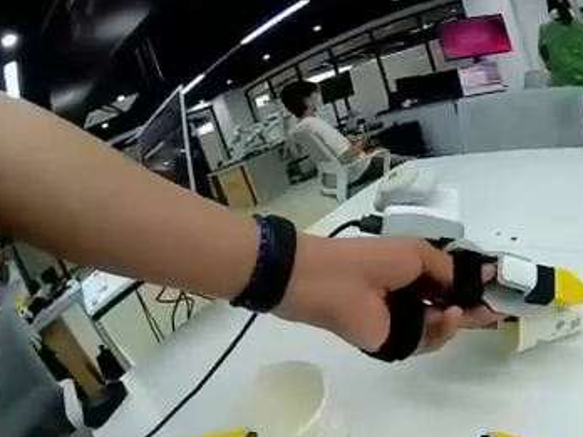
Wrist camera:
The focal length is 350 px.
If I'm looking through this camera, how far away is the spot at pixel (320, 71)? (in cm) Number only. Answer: 550.9
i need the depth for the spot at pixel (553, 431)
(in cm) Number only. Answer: 17.4
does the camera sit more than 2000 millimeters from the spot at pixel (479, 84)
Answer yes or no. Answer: yes
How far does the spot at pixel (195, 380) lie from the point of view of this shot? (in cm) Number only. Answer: 44.6
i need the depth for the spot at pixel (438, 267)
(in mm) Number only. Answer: 225
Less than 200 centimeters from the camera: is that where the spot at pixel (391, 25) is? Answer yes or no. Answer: no
